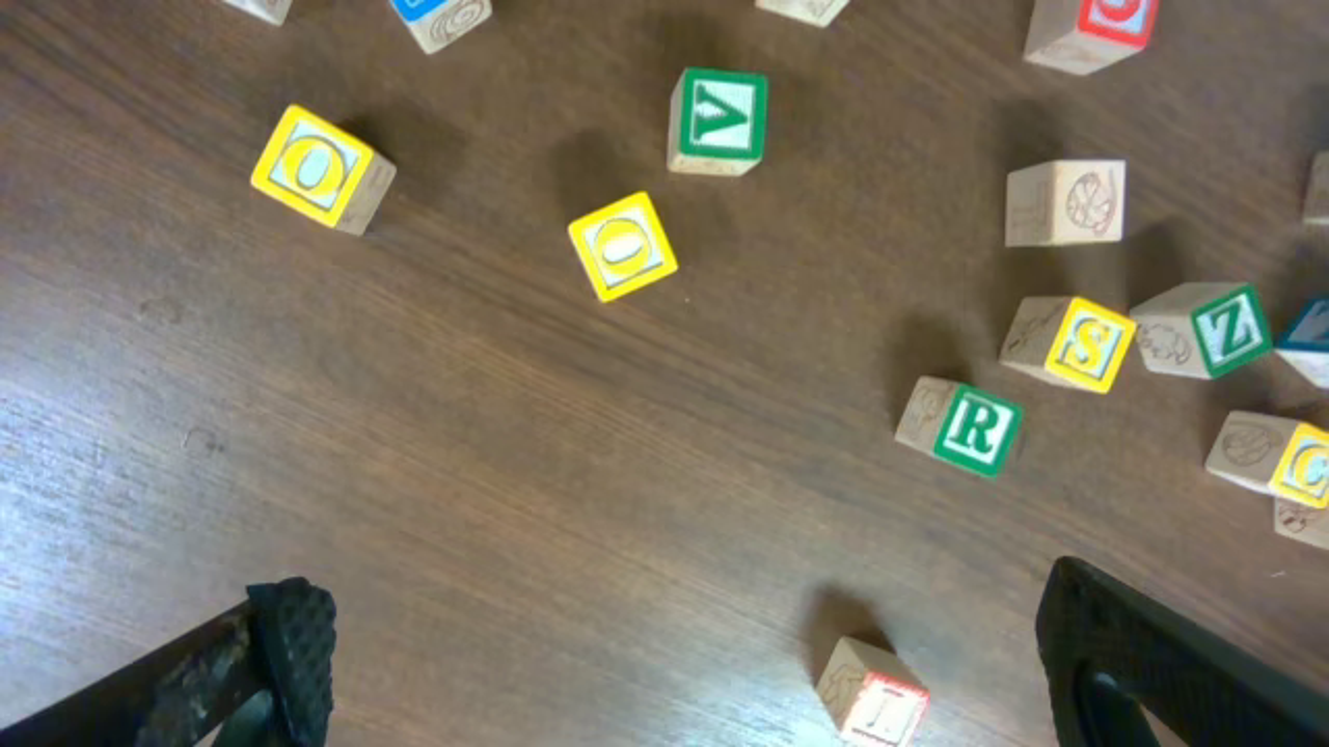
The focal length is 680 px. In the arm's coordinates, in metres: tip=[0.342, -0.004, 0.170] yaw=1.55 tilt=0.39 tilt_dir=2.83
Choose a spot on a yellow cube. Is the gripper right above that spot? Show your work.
Yellow cube: pixel (619, 239)
Spot straight below the gripper: (611, 420)
Offset right in the picture: about 0.002 m
Offset up in the picture: about 0.069 m
Picture right, in the arm's axes = (cos(yaw), sin(yaw)) = (cos(1.55), sin(1.55)) = (0.021, 1.000)
Picture up, in the arm's axes = (-sin(yaw), cos(yaw)) = (-1.000, 0.021)
Move = offset right * picture right + offset up * picture up = 0.002 * (0.021, 1.000) + 0.069 * (-1.000, 0.021) = (-0.069, 0.003) m
New position = tip + move = (0.342, -0.004) + (-0.069, 0.003) = (0.273, -0.001) m
Distance to move = sqrt((-0.069)^2 + 0.003^2) = 0.069 m
Lined up (within 0.02 m)? 0.069 >= 0.02, so no
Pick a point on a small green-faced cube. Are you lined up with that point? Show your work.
Small green-faced cube: pixel (958, 424)
Spot straight below the gripper: (611, 420)
Offset right in the picture: about 0.133 m
Offset up in the picture: about 0.002 m
Picture right, in the arm's axes = (cos(yaw), sin(yaw)) = (cos(1.55), sin(1.55)) = (0.021, 1.000)
Picture up, in the arm's axes = (-sin(yaw), cos(yaw)) = (-1.000, 0.021)
Move = offset right * picture right + offset up * picture up = 0.133 * (0.021, 1.000) + 0.002 * (-1.000, 0.021) = (0.001, 0.133) m
New position = tip + move = (0.342, -0.004) + (0.001, 0.133) = (0.343, 0.129) m
Distance to move = sqrt(0.001^2 + 0.133^2) = 0.133 m
Lined up (within 0.02 m)? 0.133 >= 0.02, so no
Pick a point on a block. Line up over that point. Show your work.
Block: pixel (320, 173)
Spot straight below the gripper: (611, 420)
Offset right in the picture: about -0.099 m
Offset up in the picture: about 0.089 m
Picture right, in the arm's axes = (cos(yaw), sin(yaw)) = (cos(1.55), sin(1.55)) = (0.021, 1.000)
Picture up, in the arm's axes = (-sin(yaw), cos(yaw)) = (-1.000, 0.021)
Move = offset right * picture right + offset up * picture up = -0.099 * (0.021, 1.000) + 0.089 * (-1.000, 0.021) = (-0.091, -0.097) m
New position = tip + move = (0.342, -0.004) + (-0.091, -0.097) = (0.251, -0.101) m
Distance to move = sqrt((-0.091)^2 + (-0.097)^2) = 0.133 m
Lined up to begin with (within 0.02 m)? 0.133 >= 0.02, so no
